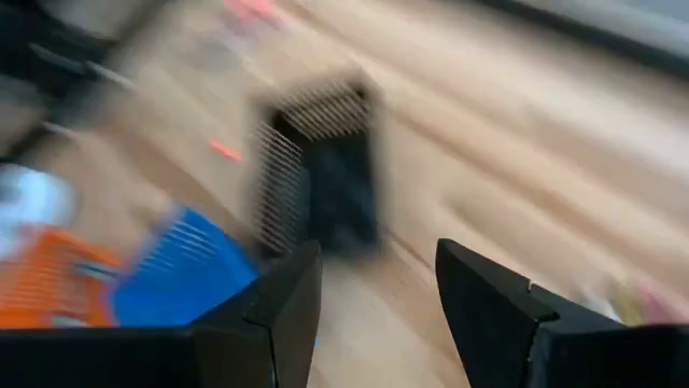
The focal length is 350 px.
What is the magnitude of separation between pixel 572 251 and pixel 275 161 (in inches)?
10.15

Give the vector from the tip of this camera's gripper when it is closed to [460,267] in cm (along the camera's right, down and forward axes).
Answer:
(1.7, 0.0, -2.3)

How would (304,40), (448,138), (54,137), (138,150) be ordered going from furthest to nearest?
(54,137), (138,150), (304,40), (448,138)

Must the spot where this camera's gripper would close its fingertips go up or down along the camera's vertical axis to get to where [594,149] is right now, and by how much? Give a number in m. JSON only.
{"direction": "up", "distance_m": 0.053}

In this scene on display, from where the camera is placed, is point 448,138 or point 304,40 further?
point 304,40

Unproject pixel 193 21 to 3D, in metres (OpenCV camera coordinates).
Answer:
(-0.224, -0.244, 0.490)

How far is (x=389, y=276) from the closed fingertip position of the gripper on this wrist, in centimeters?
19.0

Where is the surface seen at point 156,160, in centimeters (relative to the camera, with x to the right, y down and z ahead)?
(-23.9, -4.1, 42.5)

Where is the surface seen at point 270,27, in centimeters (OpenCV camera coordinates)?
(-10.1, -20.8, 43.4)

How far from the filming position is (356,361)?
27.8cm

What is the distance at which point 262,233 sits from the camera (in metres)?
0.300

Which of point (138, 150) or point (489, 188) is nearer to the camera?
point (489, 188)

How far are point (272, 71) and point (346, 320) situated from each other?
289mm

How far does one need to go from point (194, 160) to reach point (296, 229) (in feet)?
0.546

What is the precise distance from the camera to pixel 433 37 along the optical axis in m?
0.352

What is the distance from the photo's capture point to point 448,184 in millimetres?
300

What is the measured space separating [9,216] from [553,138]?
0.618 meters

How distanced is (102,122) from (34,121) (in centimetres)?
11.1

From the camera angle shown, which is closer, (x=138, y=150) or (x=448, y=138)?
(x=448, y=138)

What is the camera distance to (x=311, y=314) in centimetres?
8.6

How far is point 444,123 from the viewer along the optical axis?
12.54 inches

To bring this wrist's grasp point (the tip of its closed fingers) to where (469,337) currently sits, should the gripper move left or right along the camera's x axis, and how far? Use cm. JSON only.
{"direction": "right", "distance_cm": 1.8}

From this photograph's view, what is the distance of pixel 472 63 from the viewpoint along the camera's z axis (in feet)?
1.079

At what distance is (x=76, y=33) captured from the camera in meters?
0.521

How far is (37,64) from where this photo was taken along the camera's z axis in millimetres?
463

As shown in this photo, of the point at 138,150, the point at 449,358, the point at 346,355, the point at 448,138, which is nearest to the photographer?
the point at 449,358

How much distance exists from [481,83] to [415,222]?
0.470 ft
